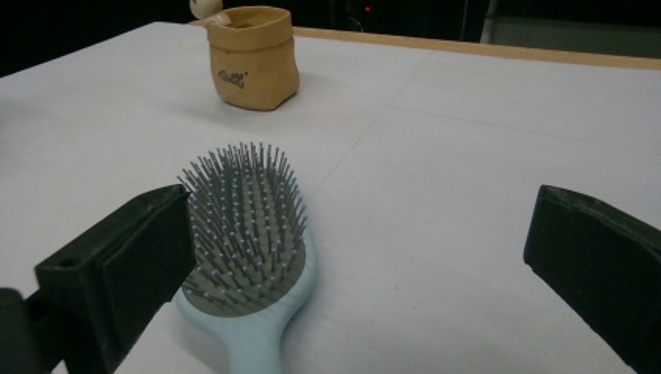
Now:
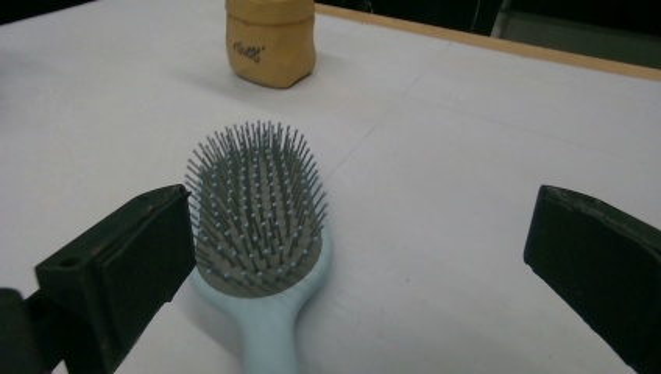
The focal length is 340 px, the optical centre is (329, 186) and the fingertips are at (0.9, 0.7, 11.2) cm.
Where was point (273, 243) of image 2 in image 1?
[255, 260]
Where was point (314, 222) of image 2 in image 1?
[296, 235]
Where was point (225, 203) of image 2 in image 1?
[206, 224]
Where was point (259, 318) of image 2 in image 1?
[244, 336]
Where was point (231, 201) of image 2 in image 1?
[211, 222]
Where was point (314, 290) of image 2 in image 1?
[299, 304]
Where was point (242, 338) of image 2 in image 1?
[228, 358]
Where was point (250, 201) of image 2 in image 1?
[232, 221]
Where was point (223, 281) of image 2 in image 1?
[208, 302]
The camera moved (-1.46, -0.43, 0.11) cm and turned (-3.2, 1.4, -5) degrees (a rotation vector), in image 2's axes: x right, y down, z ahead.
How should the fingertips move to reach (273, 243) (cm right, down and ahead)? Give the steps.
Same point in image 1: (255, 260)
Lens distortion: small
With the camera's turn undone = (255, 260) rotated by (3.2, -1.4, 5) degrees = (242, 234)
Parallax in x = 242 − 273 = -31 px
Pixels from centre = 242 − 329 = -87 px
Depth = (focal length × move right − pixels from centre × move ahead) / parallax = (340 × (-1.46) − (-87) × 0.11) / (-31) = (-496.4 − (-9.57)) / (-31) = -486.83 / (-31) = 15.7 cm
Right of the camera = (x − centre x) × depth / focal length = (273 − 329) × 15.7 / 340 = -2.6 cm
Down from the camera = (y − centre y) × depth / focal length = (243 − 186) × 15.7 / 340 = 2.6 cm
Offset = (right, down, depth) − fingertips = (-2.6, 2.6, 15.7) − (0.9, 0.7, 11.2) = (-3.5, 1.9, 4.5) cm
Would the fingertips close on that exact spot? no
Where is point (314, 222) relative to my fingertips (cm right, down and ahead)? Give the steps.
Same point in image 1: (296, 235)
Lens distortion: small
With the camera's turn undone = (296, 235) rotated by (3.2, -1.4, 5) degrees = (285, 212)
Parallax in x = 285 − 314 = -29 px
Pixels from centre = 285 − 329 = -44 px
Depth = (focal length × move right − pixels from centre × move ahead) / parallax = (340 × (-1.46) − (-44) × 0.11) / (-29) = (-496.4 − (-4.84)) / (-29) = -491.56 / (-29) = 17.0 cm
Right of the camera = (x − centre x) × depth / focal length = (314 − 329) × 17.0 / 340 = -0.8 cm
Down from the camera = (y − centre y) × depth / focal length = (222 − 186) × 17.0 / 340 = 1.8 cm
Offset = (right, down, depth) − fingertips = (-0.8, 1.8, 17.0) − (0.9, 0.7, 11.2) = (-1.7, 1.1, 5.8) cm
Would the fingertips close on that exact spot? no
